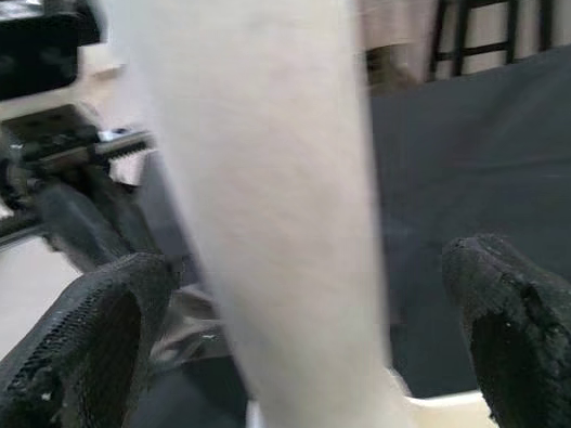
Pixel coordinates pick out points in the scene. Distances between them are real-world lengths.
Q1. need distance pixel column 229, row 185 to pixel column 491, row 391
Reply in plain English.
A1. I get 6 centimetres.

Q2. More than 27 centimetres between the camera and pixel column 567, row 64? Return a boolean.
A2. True

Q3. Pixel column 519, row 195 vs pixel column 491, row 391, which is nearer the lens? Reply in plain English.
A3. That's pixel column 491, row 391.

